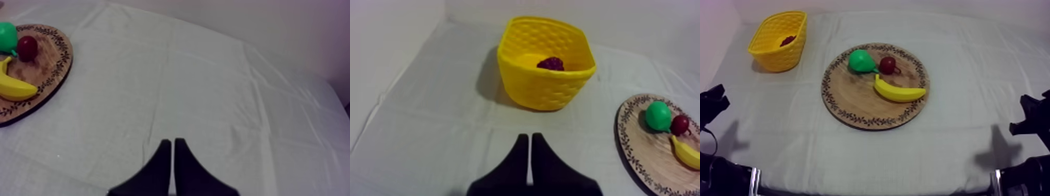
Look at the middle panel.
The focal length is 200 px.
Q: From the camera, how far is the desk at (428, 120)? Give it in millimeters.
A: About 370 mm
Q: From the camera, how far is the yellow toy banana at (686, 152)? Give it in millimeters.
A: About 339 mm
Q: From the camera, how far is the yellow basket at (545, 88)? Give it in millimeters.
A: About 365 mm
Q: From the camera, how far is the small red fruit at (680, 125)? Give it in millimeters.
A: About 393 mm
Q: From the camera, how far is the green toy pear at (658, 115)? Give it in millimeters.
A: About 385 mm
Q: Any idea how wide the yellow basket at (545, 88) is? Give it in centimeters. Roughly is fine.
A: About 18 cm
